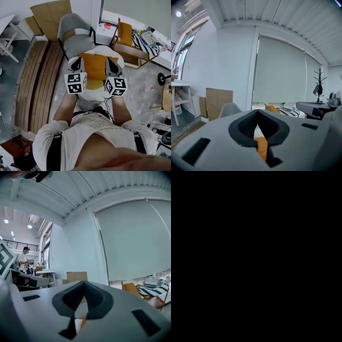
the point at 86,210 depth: 115.5 cm
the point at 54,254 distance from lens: 182.2 cm
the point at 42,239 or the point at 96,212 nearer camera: The point at 96,212
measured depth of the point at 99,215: 114.1 cm
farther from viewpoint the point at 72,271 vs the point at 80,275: The point at 72,271
